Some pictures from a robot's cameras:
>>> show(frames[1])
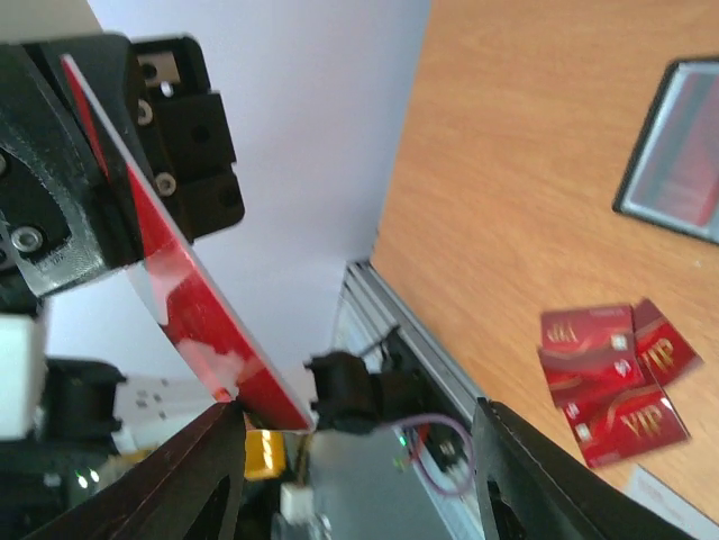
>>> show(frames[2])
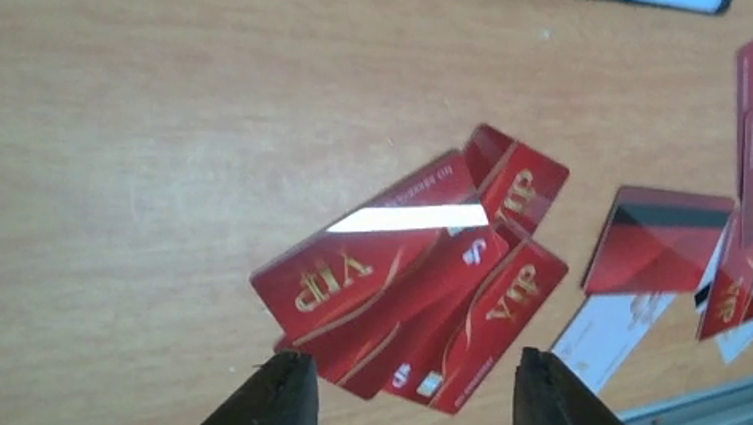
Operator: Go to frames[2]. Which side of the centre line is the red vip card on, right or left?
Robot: Right.
